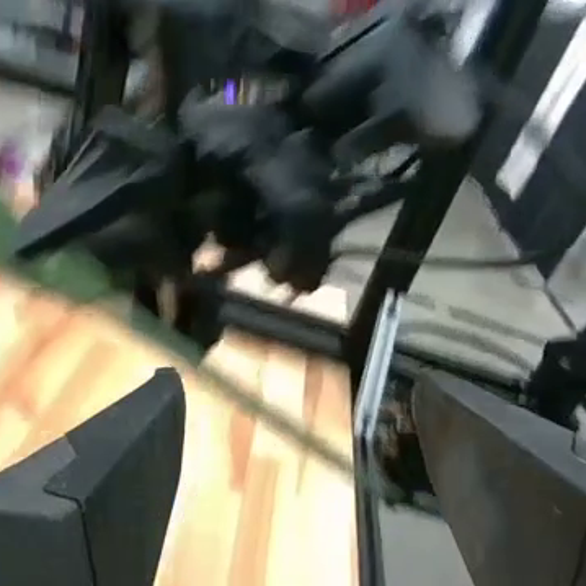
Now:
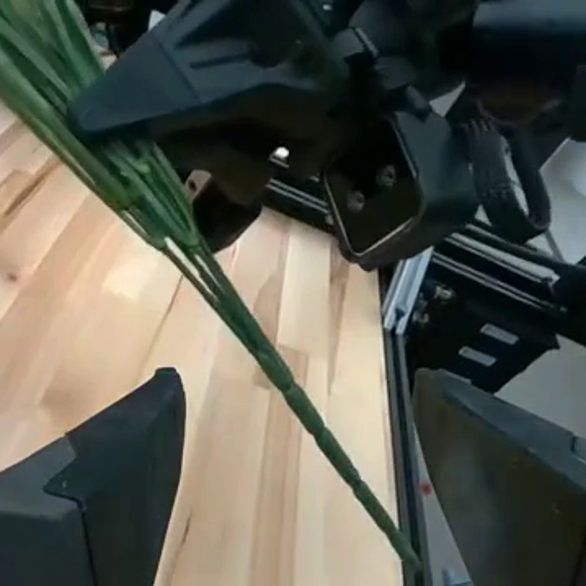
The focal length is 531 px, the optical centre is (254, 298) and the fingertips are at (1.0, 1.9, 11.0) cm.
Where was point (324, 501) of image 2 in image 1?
[289, 582]
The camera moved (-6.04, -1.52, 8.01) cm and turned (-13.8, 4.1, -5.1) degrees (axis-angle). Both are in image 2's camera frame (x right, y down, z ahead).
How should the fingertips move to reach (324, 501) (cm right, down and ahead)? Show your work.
In image 1: (289, 582)
Lens distortion: small
Without the rotation = (289, 582) rotated by (13.8, -4.1, 5.1) degrees = (232, 434)
Disparity in x = 232 − 324 = -92 px
Pixels from centre = 232 − 254 = -22 px
Depth = (focal length × move right − pixels from centre × move ahead) ÷ disparity = (531 × (-6.04) − (-22) × 8.01) ÷ (-92) = (-3207.24 − (-176.22)) ÷ (-92) = -3031.02 ÷ (-92) = 32.9 cm
Right of the camera = (x − centre x) × depth ÷ focal length = (324 − 254) × 32.9 ÷ 531 = 4.3 cm
Down from the camera = (y − centre y) × depth ÷ focal length = (501 − 298) × 32.9 ÷ 531 = 12.6 cm
From the fingertips = (right, down, depth) − fingertips = (4.3, 12.6, 32.9) − (1.0, 1.9, 11.0) = (3.3, 10.7, 21.9) cm
Between the fingers? no
